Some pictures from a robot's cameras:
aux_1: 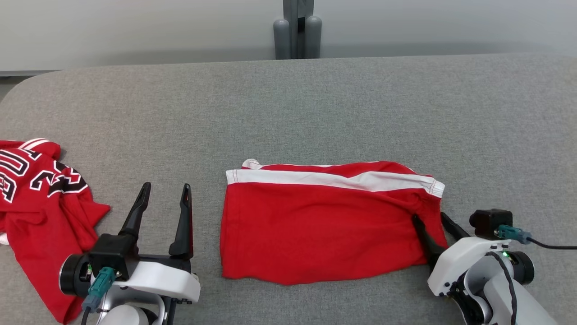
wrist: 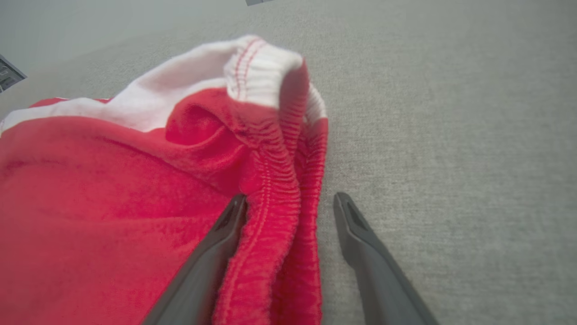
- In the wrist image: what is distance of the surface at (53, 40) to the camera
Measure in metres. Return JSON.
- {"value_m": 0.679}
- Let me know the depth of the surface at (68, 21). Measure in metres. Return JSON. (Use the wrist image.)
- {"value_m": 0.609}
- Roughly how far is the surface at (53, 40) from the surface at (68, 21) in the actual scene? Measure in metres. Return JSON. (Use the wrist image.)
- {"value_m": 0.144}
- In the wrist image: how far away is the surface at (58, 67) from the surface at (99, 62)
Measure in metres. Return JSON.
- {"value_m": 0.113}
